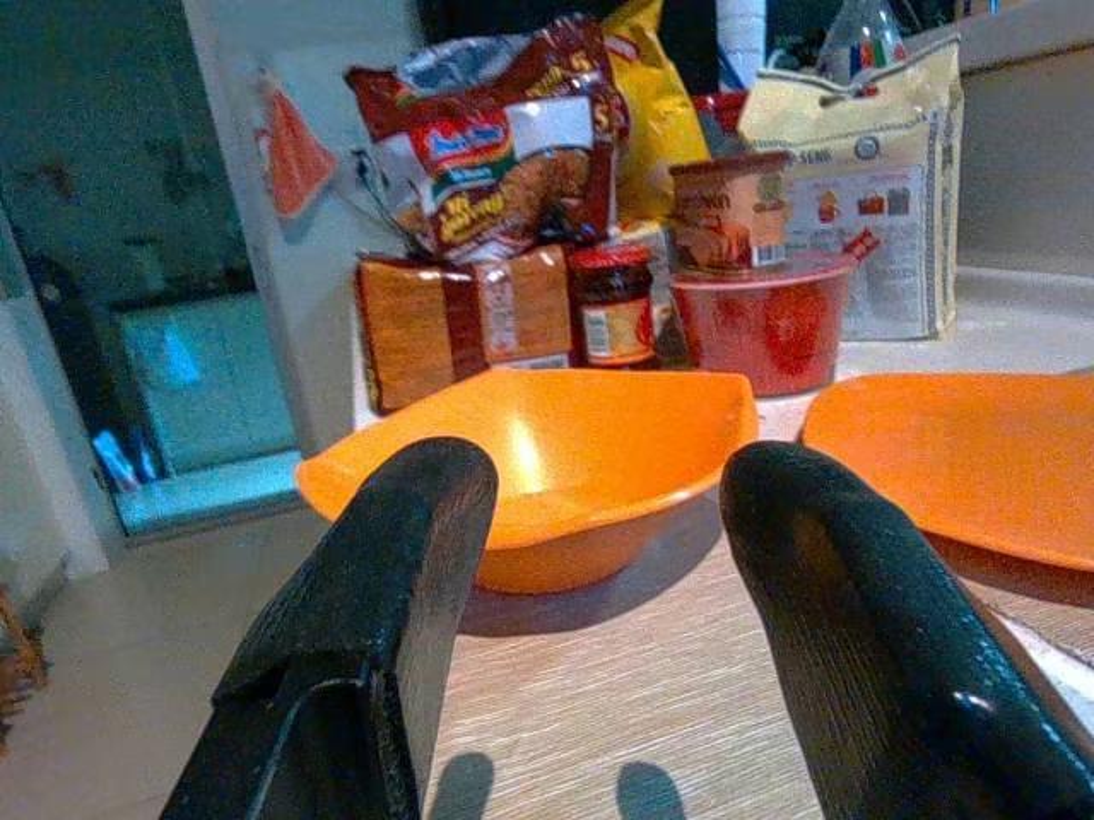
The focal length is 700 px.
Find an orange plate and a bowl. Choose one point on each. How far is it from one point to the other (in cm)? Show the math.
Orange plate: pixel (599, 451), depth ~ 37.1 cm
Bowl: pixel (761, 325), depth ~ 46.1 cm
Offset in the image plane ~ 13.7 cm
Depth offset = 46.1 - 37.1 = 9.0 cm
Straight-line distance = sqrt(offset in the image plane**2 + depth offset**2) = sqrt(13.7**2 + 9.0**2) = 16.4 cm
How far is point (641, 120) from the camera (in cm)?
55.9
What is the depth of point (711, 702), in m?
0.219
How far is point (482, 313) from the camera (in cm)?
54.2
